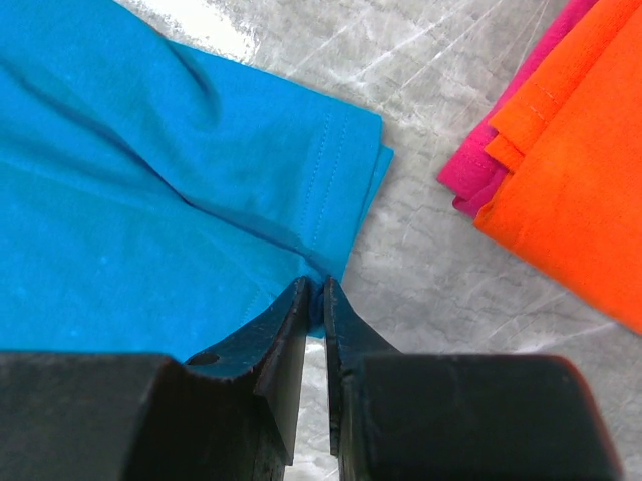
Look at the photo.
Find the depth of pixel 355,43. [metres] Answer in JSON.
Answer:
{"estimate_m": 0.15}
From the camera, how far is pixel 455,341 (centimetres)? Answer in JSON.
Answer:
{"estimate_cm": 18}
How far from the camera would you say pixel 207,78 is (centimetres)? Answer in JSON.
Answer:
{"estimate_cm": 15}
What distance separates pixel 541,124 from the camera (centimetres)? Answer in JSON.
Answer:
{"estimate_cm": 13}
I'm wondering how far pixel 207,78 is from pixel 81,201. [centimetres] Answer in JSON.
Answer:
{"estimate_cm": 7}
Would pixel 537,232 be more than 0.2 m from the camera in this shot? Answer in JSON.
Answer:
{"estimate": false}
